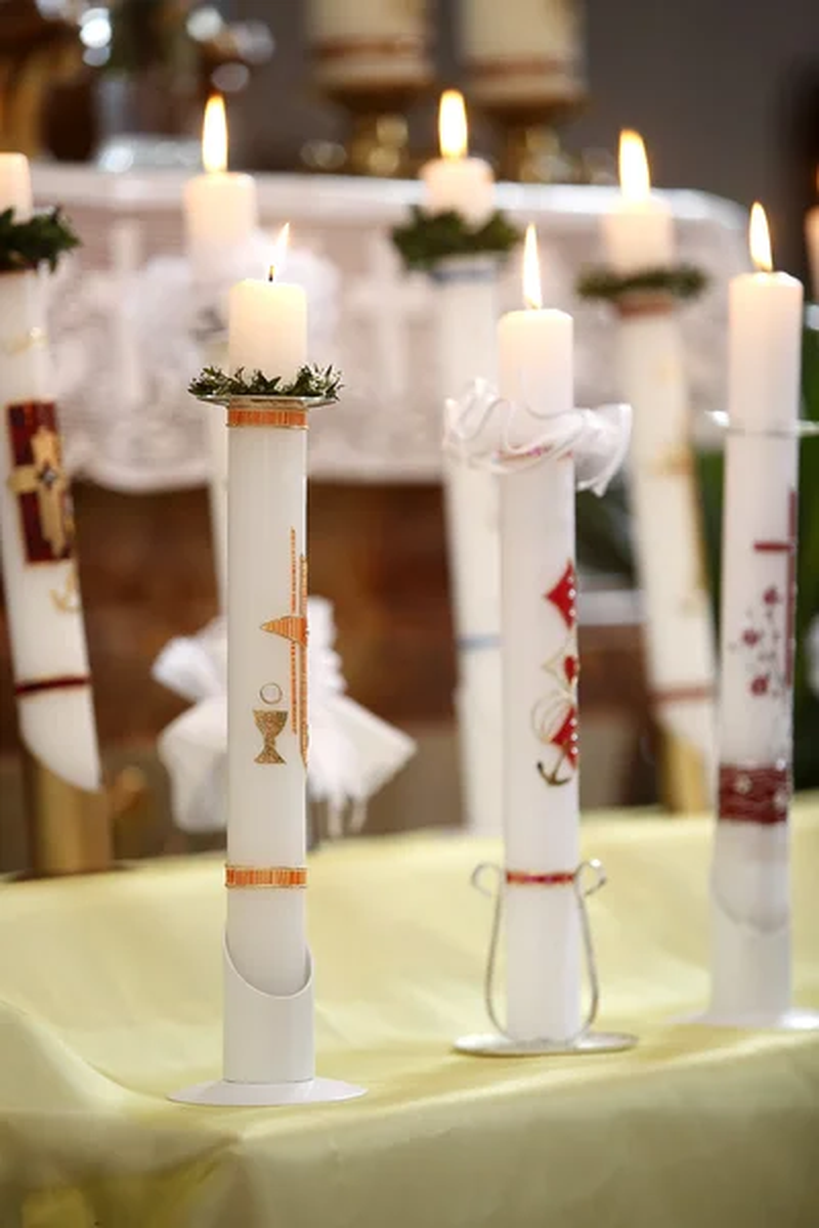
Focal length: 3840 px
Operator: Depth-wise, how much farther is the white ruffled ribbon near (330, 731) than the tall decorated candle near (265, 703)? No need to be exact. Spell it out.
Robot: Forty centimetres.
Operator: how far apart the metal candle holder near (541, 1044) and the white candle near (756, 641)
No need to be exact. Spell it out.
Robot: Twenty-nine centimetres.
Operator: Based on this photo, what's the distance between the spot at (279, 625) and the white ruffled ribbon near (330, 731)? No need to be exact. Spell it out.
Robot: Forty-one centimetres.
